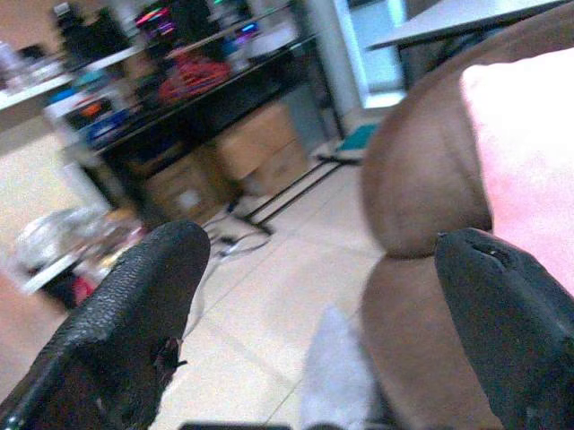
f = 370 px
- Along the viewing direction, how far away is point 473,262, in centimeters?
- 8.2 centimeters
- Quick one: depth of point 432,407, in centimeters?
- 52.7 centimeters
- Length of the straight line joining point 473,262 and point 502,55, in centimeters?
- 79.0 centimeters
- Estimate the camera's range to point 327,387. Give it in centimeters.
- 66.2 centimeters
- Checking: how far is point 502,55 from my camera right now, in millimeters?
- 705 millimeters
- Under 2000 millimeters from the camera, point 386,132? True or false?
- True
